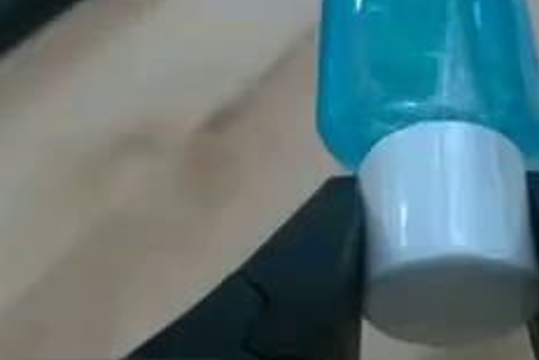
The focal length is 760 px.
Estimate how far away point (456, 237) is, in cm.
8.7
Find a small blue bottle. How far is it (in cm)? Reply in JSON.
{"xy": [435, 111], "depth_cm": 10.0}
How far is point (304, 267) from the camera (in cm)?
7.5
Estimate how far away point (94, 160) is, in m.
0.24
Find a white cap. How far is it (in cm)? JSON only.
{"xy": [451, 255], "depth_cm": 8.6}
